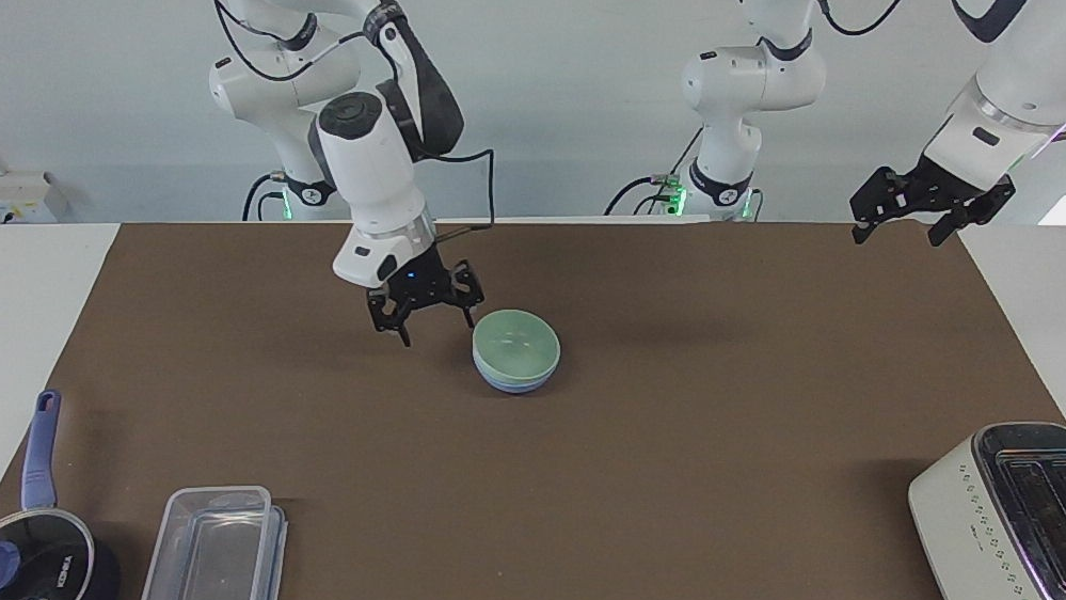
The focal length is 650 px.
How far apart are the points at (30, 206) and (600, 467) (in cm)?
185.0
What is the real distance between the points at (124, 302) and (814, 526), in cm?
114.9
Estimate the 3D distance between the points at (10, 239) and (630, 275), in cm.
112.9
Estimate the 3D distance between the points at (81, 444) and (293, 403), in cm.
30.2
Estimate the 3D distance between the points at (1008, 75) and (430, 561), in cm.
80.5
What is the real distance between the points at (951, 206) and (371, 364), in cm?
80.3
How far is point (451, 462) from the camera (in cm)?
95.7
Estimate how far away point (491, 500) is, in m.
0.924
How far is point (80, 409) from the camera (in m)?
0.987
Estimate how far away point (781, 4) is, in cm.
100.7
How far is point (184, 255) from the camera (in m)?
1.177
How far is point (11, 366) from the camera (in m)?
1.033
